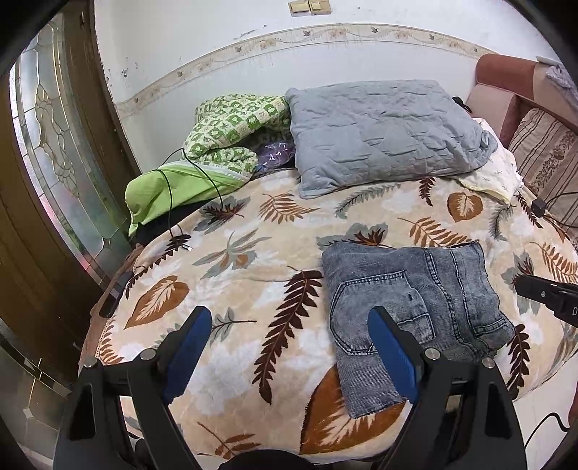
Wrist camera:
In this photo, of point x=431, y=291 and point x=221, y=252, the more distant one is point x=221, y=252.
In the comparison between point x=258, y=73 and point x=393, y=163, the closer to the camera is point x=393, y=163.
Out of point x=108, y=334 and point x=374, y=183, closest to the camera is point x=108, y=334.
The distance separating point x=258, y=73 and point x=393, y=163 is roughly 704 mm.
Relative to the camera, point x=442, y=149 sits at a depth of 452 mm.
